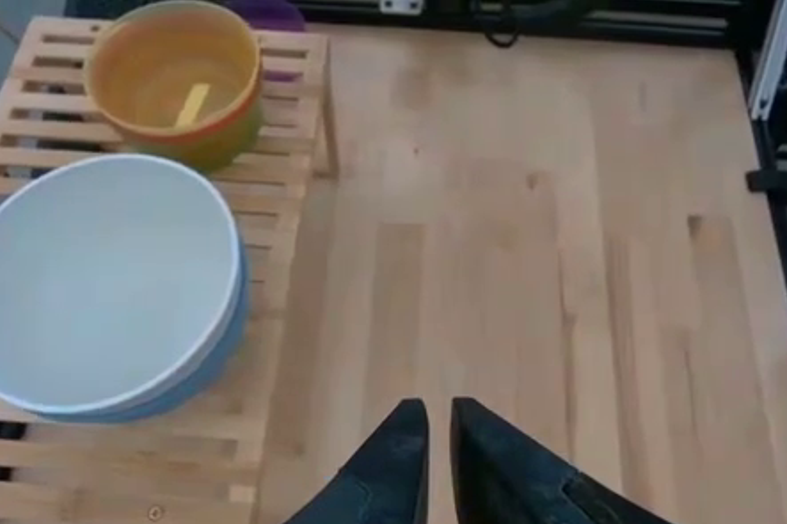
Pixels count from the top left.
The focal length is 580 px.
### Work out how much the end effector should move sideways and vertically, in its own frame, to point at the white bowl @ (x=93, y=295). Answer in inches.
Left 7.3 inches / down 1.8 inches

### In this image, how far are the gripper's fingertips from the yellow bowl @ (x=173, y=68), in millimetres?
Approximately 431 millimetres

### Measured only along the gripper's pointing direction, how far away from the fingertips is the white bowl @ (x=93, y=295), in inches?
Approximately 8.9 inches

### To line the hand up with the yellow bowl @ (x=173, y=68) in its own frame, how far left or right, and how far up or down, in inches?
Left 7.0 inches / up 3.5 inches

